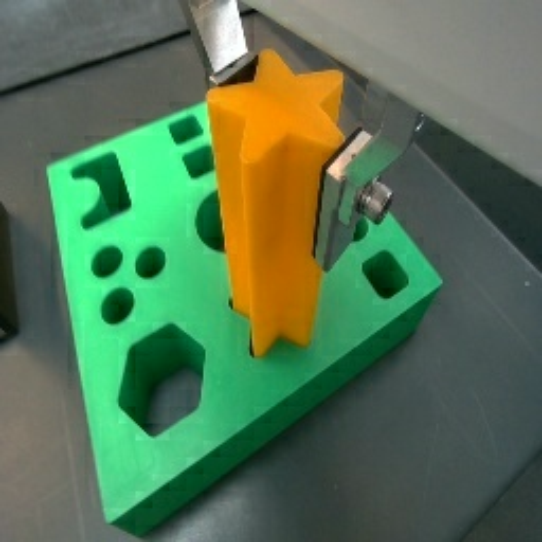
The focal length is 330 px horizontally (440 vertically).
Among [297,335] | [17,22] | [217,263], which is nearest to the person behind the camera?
[297,335]

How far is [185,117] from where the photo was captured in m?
0.315

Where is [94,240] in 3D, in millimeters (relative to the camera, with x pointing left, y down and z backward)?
(129, -17, -247)

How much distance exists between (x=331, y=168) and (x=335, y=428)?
0.167 m

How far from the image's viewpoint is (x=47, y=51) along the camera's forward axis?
416 millimetres

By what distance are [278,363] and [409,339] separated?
0.406 ft

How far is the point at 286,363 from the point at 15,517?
0.617 feet

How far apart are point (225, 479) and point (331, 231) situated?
15.6cm

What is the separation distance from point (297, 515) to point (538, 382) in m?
0.198

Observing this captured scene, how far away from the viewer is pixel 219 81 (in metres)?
0.128

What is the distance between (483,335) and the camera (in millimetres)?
265

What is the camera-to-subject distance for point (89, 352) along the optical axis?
0.206 meters

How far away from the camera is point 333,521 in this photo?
20.7 cm

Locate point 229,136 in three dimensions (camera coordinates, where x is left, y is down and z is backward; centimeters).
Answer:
(1.4, -3.9, -12.7)

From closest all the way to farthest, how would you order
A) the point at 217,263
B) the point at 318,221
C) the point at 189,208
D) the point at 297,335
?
the point at 318,221, the point at 297,335, the point at 217,263, the point at 189,208

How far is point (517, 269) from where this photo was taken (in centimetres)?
29.3

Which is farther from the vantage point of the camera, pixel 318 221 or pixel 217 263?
pixel 217 263

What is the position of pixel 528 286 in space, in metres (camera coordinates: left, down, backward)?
(-0.230, 0.011, -0.285)

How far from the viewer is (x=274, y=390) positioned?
0.195 m

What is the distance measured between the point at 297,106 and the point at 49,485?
0.237m

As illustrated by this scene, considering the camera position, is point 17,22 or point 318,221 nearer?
point 318,221

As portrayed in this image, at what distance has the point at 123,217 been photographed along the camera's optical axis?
0.846ft

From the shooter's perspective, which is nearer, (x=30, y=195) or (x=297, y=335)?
(x=297, y=335)
